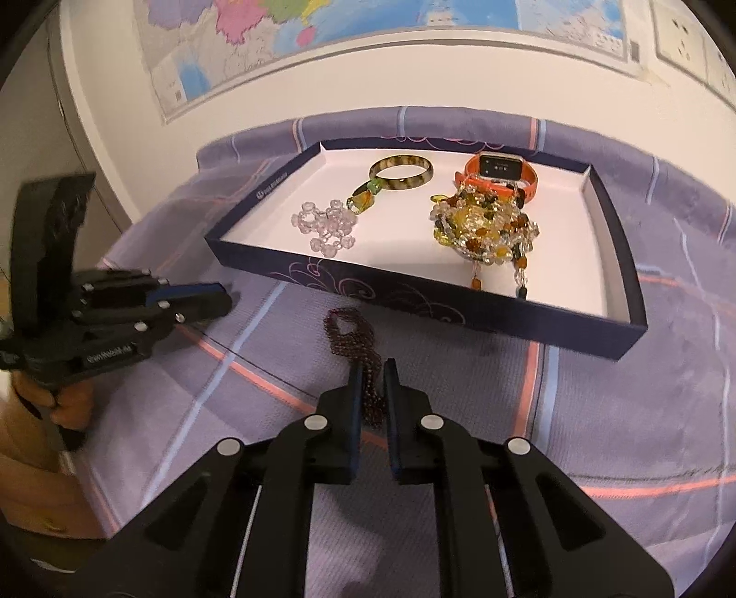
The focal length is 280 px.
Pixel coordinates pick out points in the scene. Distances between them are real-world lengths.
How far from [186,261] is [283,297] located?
0.473ft

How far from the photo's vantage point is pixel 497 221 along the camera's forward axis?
178 millimetres

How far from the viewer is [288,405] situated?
0.132 m

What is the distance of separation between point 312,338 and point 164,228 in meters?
0.314

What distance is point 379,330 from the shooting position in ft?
0.502

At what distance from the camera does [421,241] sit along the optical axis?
7.53 inches

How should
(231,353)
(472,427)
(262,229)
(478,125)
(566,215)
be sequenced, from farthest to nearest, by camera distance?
1. (478,125)
2. (262,229)
3. (566,215)
4. (231,353)
5. (472,427)

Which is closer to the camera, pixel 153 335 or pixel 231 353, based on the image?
pixel 153 335

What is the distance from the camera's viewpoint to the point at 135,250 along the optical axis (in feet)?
0.967

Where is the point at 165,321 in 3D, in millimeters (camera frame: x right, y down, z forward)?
(-120, 15, 133)

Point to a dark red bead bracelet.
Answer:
[350,331]

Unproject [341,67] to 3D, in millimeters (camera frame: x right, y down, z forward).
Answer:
(-41, -316, 295)

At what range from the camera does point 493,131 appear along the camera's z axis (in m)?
0.267

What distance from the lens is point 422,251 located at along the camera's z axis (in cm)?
18.5

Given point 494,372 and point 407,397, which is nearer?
point 407,397

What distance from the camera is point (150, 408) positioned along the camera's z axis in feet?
0.455

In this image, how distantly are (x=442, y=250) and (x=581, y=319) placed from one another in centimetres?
10.2

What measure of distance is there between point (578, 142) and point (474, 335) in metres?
0.281
